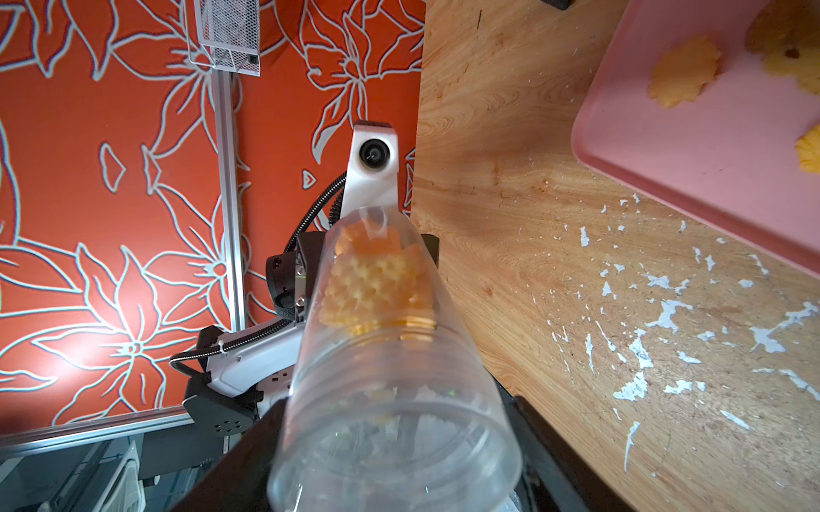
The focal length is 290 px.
Query: Hooking the pink tray seen at 707,153 and towing it leftward across the picture would take it which way, away from the centre or toward the centre?
A. toward the centre
B. away from the centre
Result: A
Query: Which direction, right or left, would the tan round cookie seen at 684,71 travel in this view if relocated to the gripper's other side?
A. left
B. right
Result: A
